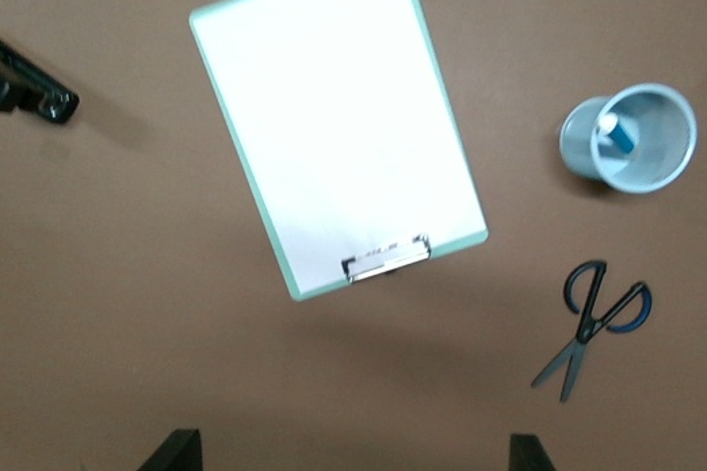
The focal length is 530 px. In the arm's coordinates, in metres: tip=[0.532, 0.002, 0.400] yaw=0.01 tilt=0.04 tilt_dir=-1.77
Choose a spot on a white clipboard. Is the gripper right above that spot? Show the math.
White clipboard: pixel (324, 71)
Spot straight below the gripper: (383, 254)
Error right in the picture ≈ -0.056 m
Error up in the picture ≈ 0.187 m
Picture right, in the arm's axes = (cos(yaw), sin(yaw)) = (cos(0.01), sin(0.01)) = (1.000, 0.010)
Picture up, in the arm's axes = (-sin(yaw), cos(yaw)) = (-0.010, 1.000)
Move = error right × picture right + error up × picture up = -0.056 × (1.000, 0.010) + 0.187 × (-0.010, 1.000) = (-0.058, 0.186) m
New position = tip + move = (0.532, 0.002) + (-0.058, 0.186) = (0.474, 0.188) m
Distance to move = √((-0.058)² + 0.186²) = 0.195 m
Lined up (within 0.02 m)? 0.195 ≥ 0.02, so no
